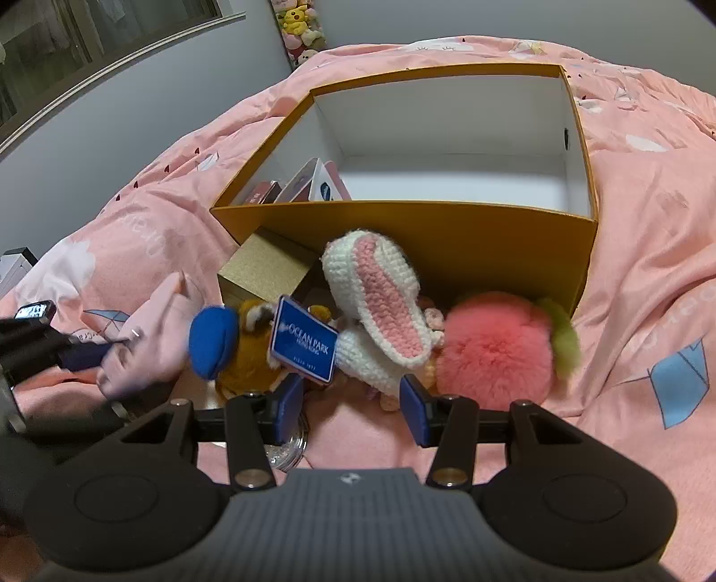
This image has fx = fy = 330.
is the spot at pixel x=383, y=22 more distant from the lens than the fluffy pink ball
Yes.
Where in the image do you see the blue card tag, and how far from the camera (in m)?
x=304, y=344, 0.190 m
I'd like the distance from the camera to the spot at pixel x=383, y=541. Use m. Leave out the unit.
0.040
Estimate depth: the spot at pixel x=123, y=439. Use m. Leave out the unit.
0.060
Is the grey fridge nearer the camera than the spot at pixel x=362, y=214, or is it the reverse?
Not in this picture.
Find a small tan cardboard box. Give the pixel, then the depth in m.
x=264, y=268, 0.245 m
